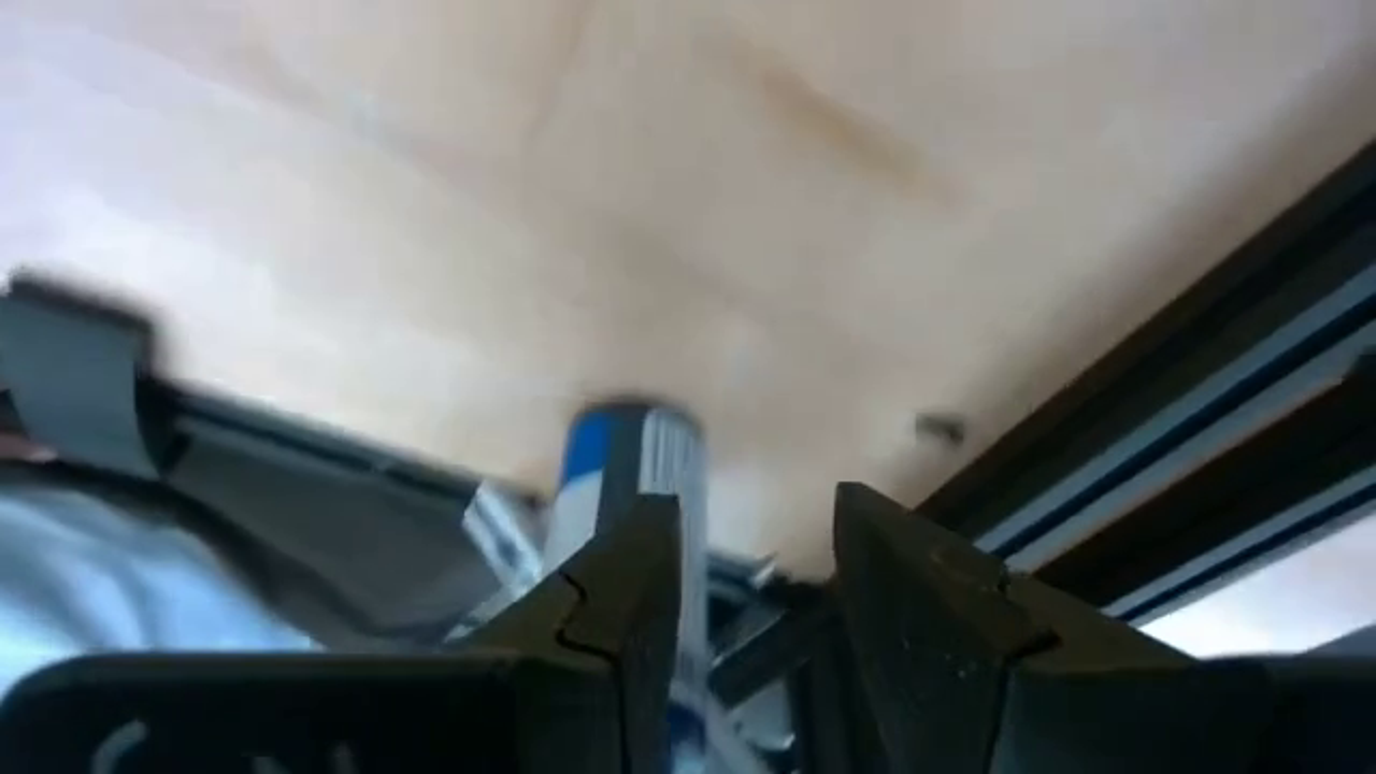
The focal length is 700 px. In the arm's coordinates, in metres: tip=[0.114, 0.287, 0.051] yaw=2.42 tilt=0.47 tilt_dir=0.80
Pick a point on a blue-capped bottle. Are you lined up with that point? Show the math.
Blue-capped bottle: at (626, 450)
Going straight down, the gripper lands at: (748, 292)
Gap right in the image ≈ -0.026 m
Gap up in the image ≈ -0.028 m
Image right, in the arm's axes = (cos(yaw), sin(yaw)) = (cos(2.42), sin(2.42)) = (-0.751, 0.661)
Image up, in the arm's axes = (-sin(yaw), cos(yaw)) = (-0.661, -0.751)
Move = gap right · image right + gap up · image up = -0.026 · (-0.751, 0.661) + (-0.028) · (-0.661, -0.751) = (0.038, 0.004) m
Goal = tip + move = (0.114, 0.287) + (0.038, 0.004) = (0.152, 0.291) m
Length of the move = √(0.038² + 0.004²) = 0.038 m
Lined up (within 0.02 m)? 0.038 ≥ 0.02, so no
